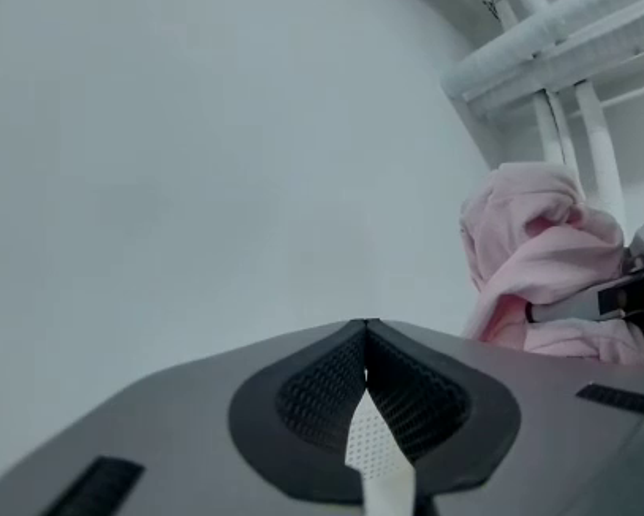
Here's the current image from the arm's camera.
Roughly how far is pixel (423,171) from pixel (567,48) in the actual scene (meters)? Tell me briefly.
About 0.752 meters.
Which object, pixel (484,151) or pixel (567,48), has more distance to the camera? Answer in a sentence.
The more distant is pixel (484,151).
Does pixel (423,171) appear closer to the camera than pixel (223,211) in this picture? Reply YES or NO.
NO.
If I'm looking through this camera, how far away is pixel (428,178) (meters)? Answer in a sentence.
It's about 0.680 meters away.
